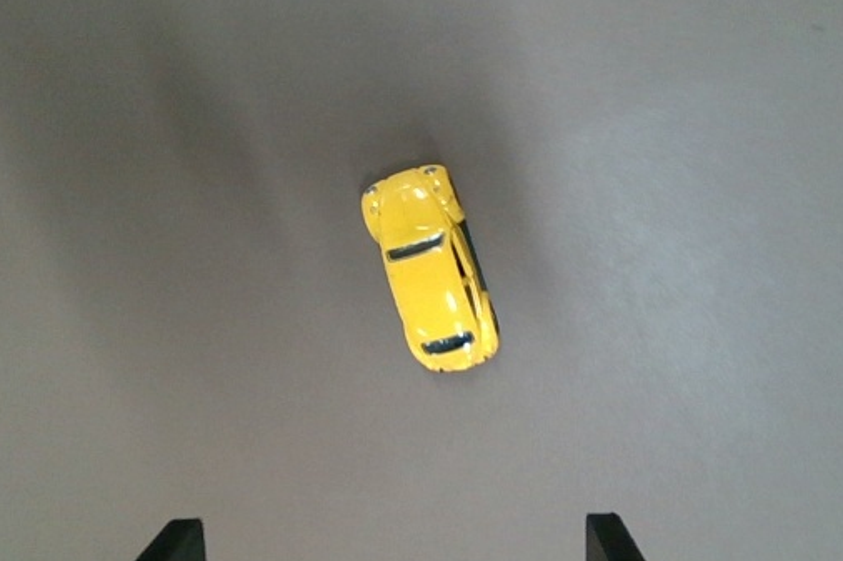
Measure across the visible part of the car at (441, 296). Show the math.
True span ≈ 10.1 cm
Endpoints: (398, 171), (467, 369)
Span in the image = sqrt((467 - 398)^2 + (369 - 171)^2) = 210 px
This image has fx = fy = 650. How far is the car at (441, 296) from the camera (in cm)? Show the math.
Distance from the camera = focal length * true span / span in the image = 650 * 10.1 / 210 = 31.3 cm
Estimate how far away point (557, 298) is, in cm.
33.0
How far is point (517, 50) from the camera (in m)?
0.312
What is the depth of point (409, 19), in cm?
31.7
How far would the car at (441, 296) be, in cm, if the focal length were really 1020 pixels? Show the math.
Distance from the camera = focal length * true span / span in the image = 1020 * 10.1 / 210 = 49.1 cm
